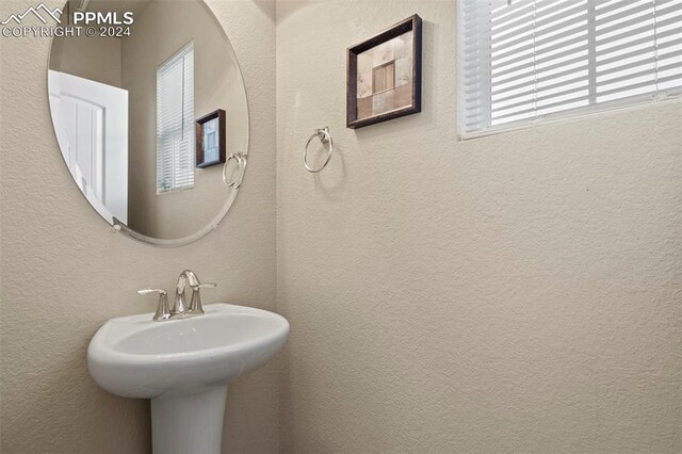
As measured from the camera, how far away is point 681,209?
0.77 meters

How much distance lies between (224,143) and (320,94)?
15.7 inches

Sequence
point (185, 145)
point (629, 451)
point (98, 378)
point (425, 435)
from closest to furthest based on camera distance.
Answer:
point (629, 451)
point (98, 378)
point (425, 435)
point (185, 145)

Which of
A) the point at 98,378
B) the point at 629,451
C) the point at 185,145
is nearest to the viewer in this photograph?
the point at 629,451

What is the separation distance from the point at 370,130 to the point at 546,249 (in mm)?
653

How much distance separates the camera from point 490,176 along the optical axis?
1025mm

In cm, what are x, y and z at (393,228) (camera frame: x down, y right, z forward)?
(0, 16, 124)

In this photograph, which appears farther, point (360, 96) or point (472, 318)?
point (360, 96)

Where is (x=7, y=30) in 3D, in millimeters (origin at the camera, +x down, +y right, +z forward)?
(-528, -895, 1066)

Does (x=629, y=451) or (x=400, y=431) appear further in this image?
(x=400, y=431)

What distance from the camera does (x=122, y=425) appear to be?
4.07ft

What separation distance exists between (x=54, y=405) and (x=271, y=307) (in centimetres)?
75

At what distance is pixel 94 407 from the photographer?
3.89 ft

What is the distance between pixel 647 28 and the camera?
0.83 m

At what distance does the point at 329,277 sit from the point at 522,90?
849mm

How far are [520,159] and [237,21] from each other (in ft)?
3.88

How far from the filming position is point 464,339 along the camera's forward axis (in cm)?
107

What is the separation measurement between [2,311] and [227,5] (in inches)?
49.0

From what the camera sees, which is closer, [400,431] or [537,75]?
[537,75]

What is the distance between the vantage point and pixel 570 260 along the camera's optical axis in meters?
0.90

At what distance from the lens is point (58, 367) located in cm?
113

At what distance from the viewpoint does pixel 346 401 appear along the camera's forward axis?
137cm

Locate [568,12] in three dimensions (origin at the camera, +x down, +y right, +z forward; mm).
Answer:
(-505, 535, 934)
